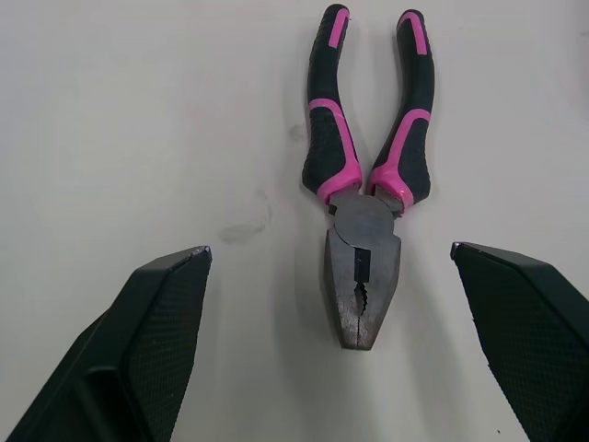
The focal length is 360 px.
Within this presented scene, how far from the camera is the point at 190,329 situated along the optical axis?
0.275ft

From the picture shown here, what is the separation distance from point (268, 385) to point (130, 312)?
2.76 inches

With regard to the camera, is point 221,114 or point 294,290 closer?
point 294,290

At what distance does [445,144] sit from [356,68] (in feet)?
0.186

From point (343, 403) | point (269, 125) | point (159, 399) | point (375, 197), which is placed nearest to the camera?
point (159, 399)

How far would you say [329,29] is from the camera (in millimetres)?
169

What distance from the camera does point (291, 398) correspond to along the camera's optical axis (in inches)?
4.65

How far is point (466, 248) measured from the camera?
95mm

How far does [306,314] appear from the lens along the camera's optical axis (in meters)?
0.129

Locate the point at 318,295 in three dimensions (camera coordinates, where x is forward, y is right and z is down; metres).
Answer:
(0.131, 0.008, 0.025)

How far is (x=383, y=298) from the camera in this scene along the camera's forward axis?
122mm

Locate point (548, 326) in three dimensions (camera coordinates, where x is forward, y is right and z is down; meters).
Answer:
(0.064, 0.045, 0.018)

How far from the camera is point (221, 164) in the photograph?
15.5cm

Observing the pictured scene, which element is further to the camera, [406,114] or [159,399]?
[406,114]

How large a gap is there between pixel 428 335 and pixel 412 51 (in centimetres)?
12.5

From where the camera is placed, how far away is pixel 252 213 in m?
0.146

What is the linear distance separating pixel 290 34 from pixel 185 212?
10.8 centimetres
